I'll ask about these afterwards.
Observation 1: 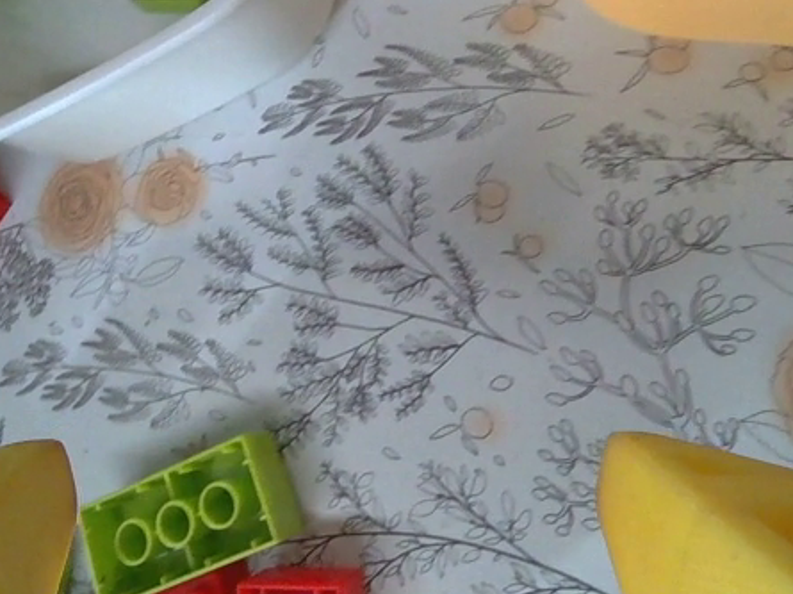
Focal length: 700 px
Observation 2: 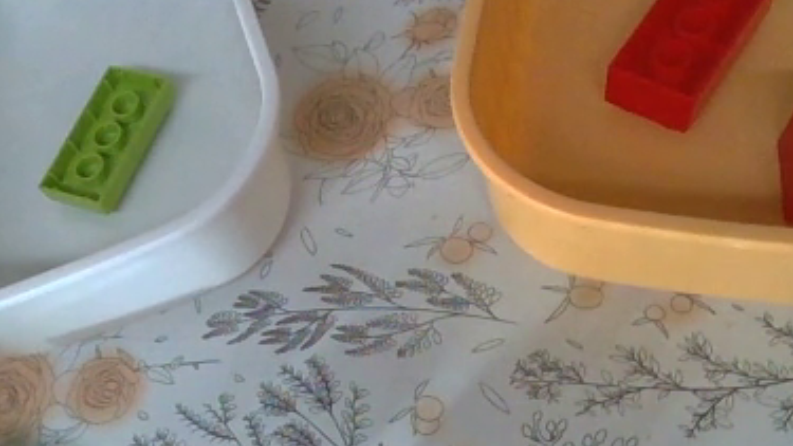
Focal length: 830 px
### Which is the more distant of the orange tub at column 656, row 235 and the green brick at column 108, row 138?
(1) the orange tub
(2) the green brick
2

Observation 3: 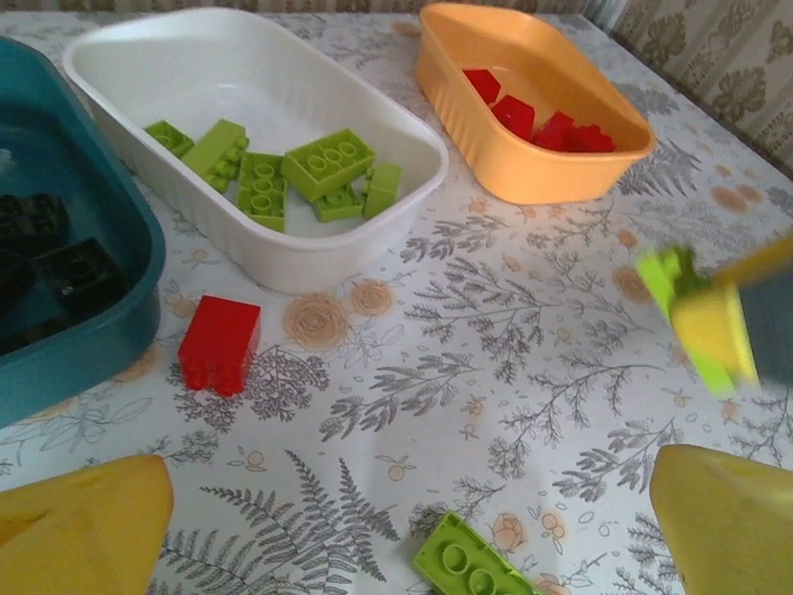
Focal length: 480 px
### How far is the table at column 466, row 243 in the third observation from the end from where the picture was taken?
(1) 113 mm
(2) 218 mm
2

